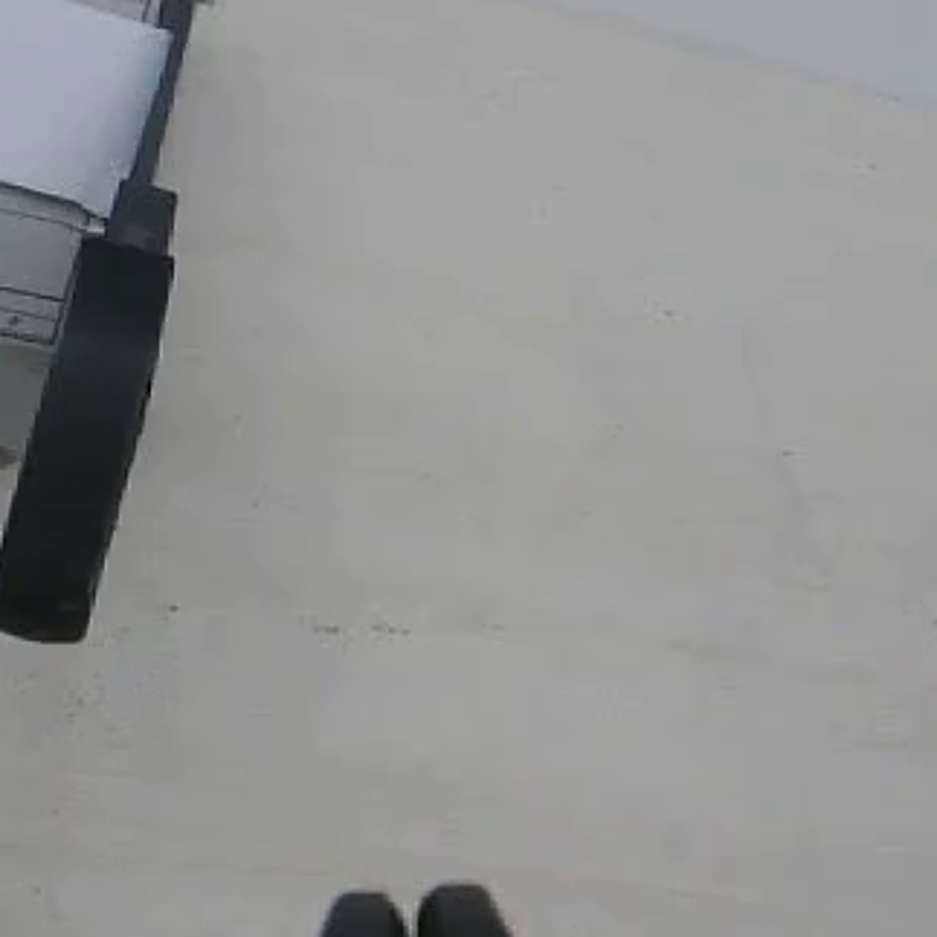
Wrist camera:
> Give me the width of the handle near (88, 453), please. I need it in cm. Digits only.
1.9
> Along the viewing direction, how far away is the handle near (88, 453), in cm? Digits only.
26.7
